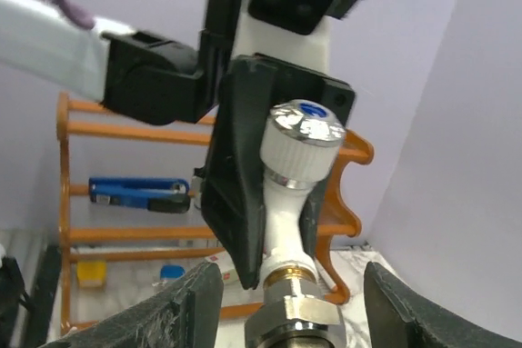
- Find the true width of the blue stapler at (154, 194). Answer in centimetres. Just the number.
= 4.8
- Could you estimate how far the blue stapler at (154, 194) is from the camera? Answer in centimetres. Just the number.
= 61.3
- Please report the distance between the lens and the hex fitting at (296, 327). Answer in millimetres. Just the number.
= 144
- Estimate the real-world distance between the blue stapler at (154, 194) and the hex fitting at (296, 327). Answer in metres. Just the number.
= 0.529
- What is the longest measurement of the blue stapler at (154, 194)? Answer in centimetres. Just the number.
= 14.4
